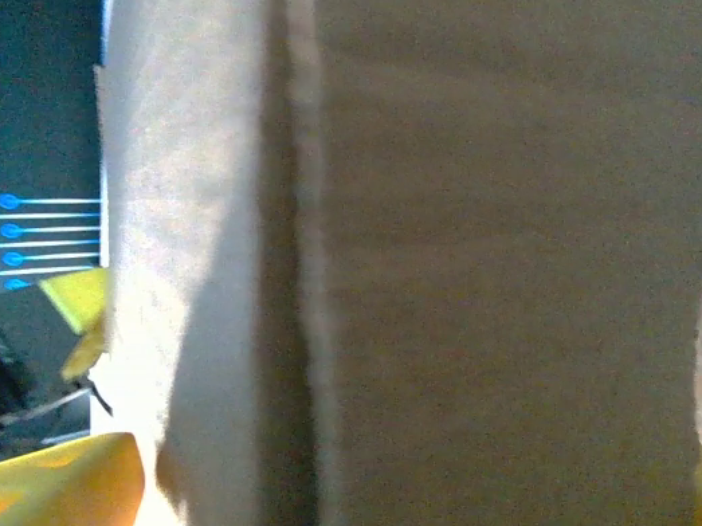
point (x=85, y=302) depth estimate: 278 mm
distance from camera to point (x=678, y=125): 66 mm
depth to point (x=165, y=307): 91 mm
